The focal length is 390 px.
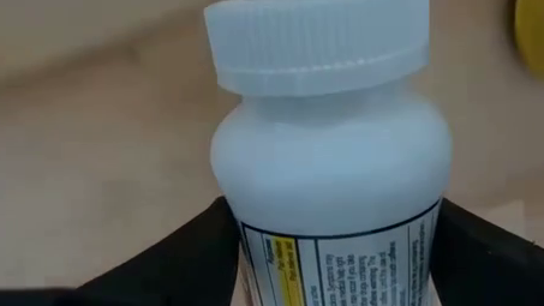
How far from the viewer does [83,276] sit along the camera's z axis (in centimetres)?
19.6

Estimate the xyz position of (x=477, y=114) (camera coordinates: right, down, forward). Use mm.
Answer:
(99, -19, 180)

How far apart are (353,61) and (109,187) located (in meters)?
0.147

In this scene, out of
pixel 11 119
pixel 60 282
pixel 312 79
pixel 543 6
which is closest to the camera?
pixel 312 79

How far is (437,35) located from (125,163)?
15.1 centimetres

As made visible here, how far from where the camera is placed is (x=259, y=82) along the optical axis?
0.240 ft

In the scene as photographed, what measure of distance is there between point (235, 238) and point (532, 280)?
63mm

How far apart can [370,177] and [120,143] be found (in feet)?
0.435

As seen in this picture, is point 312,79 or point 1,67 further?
point 1,67

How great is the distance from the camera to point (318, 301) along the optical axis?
0.277 ft

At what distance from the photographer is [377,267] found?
0.080 m

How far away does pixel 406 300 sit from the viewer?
0.283 feet

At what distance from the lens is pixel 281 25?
2.66 inches

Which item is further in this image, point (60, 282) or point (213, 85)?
point (60, 282)

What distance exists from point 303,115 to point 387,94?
0.057 feet

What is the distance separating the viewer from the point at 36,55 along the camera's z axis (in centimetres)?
16.1

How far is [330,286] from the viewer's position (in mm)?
82

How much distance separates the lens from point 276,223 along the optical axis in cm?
8.0

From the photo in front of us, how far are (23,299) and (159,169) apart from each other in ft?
0.483

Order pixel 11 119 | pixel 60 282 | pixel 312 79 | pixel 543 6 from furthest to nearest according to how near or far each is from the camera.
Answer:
pixel 60 282
pixel 11 119
pixel 543 6
pixel 312 79

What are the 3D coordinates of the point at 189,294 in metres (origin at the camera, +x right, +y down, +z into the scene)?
(-0.014, 0.024, 0.067)

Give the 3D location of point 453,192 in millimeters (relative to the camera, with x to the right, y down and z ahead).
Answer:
(93, 20, 193)

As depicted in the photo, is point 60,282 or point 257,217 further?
point 60,282
